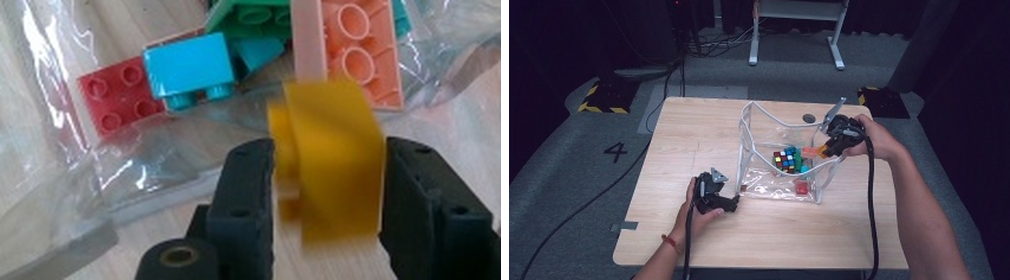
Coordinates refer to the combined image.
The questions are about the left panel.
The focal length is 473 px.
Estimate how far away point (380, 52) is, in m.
0.162
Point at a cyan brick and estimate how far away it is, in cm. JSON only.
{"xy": [191, 66], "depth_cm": 17.8}
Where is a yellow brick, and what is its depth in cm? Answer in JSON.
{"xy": [330, 153], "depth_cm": 10.5}
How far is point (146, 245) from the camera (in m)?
0.227
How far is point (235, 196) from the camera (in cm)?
8.0
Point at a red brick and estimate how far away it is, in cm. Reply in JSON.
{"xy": [113, 94], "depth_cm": 20.8}
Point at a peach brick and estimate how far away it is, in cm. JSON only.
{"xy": [352, 35], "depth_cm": 15.8}
